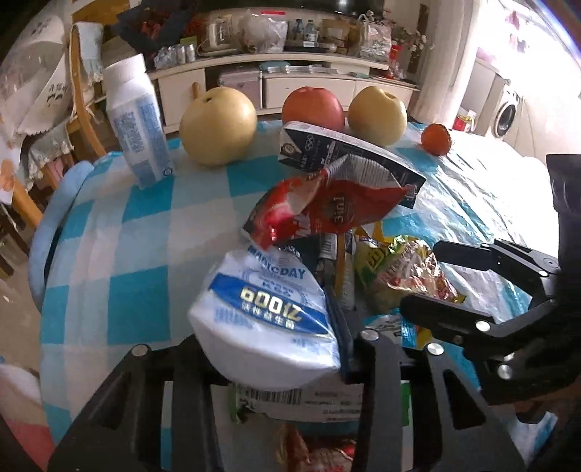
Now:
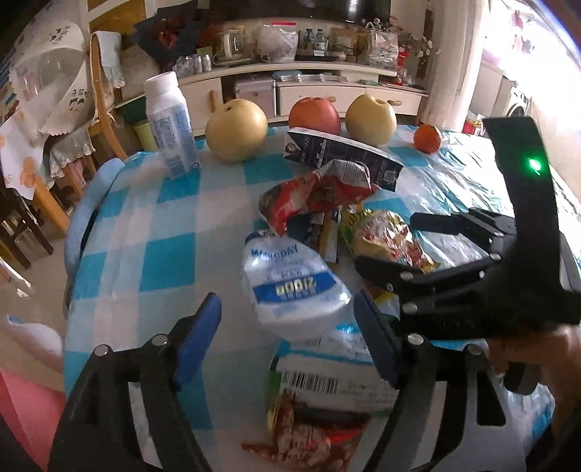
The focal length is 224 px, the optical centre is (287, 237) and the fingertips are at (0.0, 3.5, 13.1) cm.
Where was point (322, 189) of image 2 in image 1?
[332, 201]
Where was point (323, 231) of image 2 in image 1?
[338, 269]
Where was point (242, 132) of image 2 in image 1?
[226, 127]
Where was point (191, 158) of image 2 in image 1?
[163, 163]
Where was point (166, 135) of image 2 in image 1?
[130, 135]
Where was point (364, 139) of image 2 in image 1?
[373, 139]
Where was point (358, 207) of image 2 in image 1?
[380, 238]
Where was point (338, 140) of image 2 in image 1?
[348, 141]
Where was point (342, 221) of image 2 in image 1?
[358, 255]
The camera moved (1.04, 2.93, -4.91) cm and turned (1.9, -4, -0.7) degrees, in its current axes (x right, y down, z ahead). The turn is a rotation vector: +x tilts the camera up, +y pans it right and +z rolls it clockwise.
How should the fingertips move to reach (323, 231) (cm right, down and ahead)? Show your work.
Same point in image 1: (338, 269)
Lens distortion: small
With the camera's turn undone = (338, 269) rotated by (-1.9, 4, 0.7) degrees = (355, 278)
Disparity in y = 278 - 231 = 47 px
Pixels from centre = 278 - 237 = 41 px
Depth = (focal length × move down - pixels from centre × move ahead) / disparity = (224 × 2.93 - 41 × (-4.91)) / 47 = (656.32 - (-201.31)) / 47 = 857.63 / 47 = 18.2 cm
Right of the camera = (x - centre x) × depth / focal length = (323 - 287) × 18.2 / 224 = 2.9 cm
Down from the camera = (y - centre y) × depth / focal length = (231 - 237) × 18.2 / 224 = -0.5 cm
From the fingertips = (right, down, depth) - fingertips = (2.9, -0.5, 18.2) - (0.0, 3.5, 13.1) = (2.9, -4.0, 5.1) cm
If I closed now, would that point be between the fingertips? no
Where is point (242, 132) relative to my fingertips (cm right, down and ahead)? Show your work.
Same point in image 1: (226, 127)
Lens distortion: too large to triangulate
Depth by eye ≈ 23.4 cm
Right of the camera ≈ -5.2 cm
Down from the camera ≈ -12.1 cm
From the fingertips = (right, down, depth) - fingertips = (-5.2, -12.1, 23.4) - (0.0, 3.5, 13.1) = (-5.2, -15.6, 10.3) cm
If I closed now, would that point be between the fingertips? no
